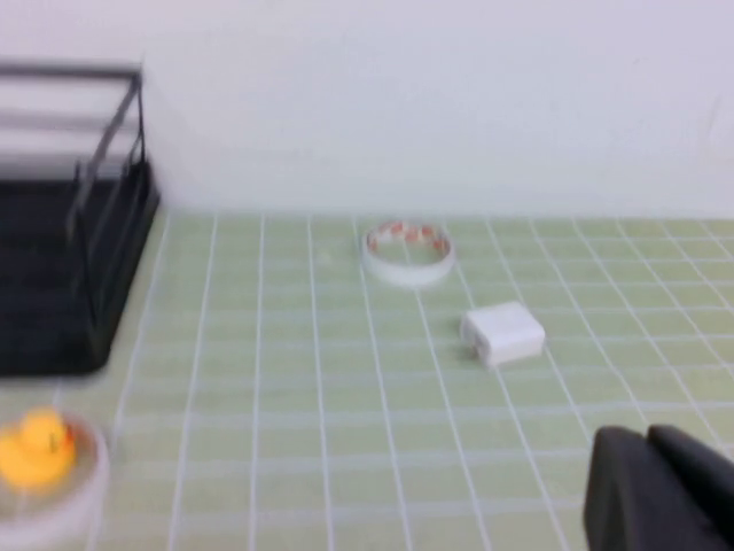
Any idea how wide the white block at (504, 333) is? Measure in centimeters. No need to be exact. 6 centimeters
How far does the camera sit from the white block at (504, 333)? Measure in centimeters. No need to be exact. 56 centimeters
